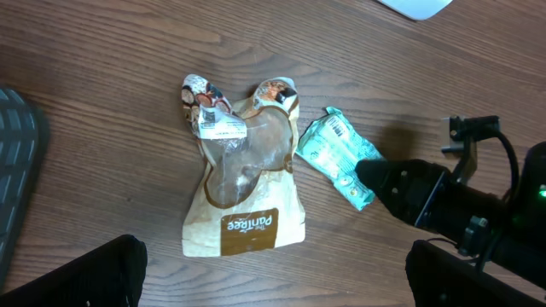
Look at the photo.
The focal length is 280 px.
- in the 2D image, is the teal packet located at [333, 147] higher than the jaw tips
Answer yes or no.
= Yes.
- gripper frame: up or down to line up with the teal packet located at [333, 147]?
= down
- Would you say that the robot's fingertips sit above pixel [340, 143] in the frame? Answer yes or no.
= No.
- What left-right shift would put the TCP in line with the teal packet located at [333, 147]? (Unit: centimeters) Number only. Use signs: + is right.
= 7.3
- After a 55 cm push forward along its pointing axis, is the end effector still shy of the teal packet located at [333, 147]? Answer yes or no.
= No.
